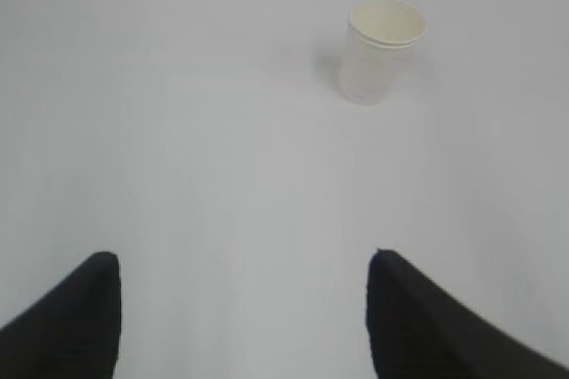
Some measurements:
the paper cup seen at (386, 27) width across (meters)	0.059
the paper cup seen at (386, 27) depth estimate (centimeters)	51.1
